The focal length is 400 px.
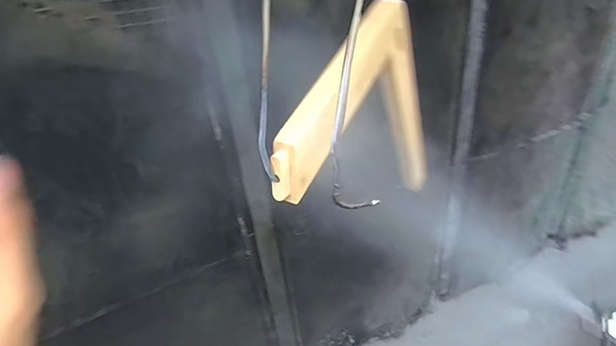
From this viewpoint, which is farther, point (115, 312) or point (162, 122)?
point (115, 312)

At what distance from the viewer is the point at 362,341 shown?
7.223ft

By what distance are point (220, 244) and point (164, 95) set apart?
1.972 feet

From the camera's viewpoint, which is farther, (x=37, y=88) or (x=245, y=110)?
(x=245, y=110)

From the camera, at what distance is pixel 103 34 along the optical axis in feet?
3.756

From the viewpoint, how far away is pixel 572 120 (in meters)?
2.237

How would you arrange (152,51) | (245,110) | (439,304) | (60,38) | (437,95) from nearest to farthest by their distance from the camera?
1. (60,38)
2. (152,51)
3. (245,110)
4. (437,95)
5. (439,304)

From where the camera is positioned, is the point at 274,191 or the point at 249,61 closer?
the point at 274,191

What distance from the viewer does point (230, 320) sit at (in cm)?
178.2

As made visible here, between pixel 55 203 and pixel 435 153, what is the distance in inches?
61.77

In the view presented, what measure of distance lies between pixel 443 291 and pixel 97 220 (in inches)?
74.72

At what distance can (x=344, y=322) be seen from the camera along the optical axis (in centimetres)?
211.8

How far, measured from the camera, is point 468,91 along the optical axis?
70.82 inches

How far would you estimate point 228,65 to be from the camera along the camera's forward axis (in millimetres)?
1307

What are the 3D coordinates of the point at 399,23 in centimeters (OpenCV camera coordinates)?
(12.5, -20.2, 54.1)

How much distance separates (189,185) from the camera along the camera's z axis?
1389 millimetres

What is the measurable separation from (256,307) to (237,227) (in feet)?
1.545

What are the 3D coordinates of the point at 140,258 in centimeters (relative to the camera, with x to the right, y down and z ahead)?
(-58.2, 30.0, 140.0)

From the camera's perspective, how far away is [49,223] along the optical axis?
1186mm

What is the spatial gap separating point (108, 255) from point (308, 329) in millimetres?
1079

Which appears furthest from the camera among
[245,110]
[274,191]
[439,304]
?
[439,304]

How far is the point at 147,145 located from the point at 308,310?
1137mm

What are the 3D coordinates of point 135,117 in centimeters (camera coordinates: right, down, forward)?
(-53.6, -17.2, 126.4)
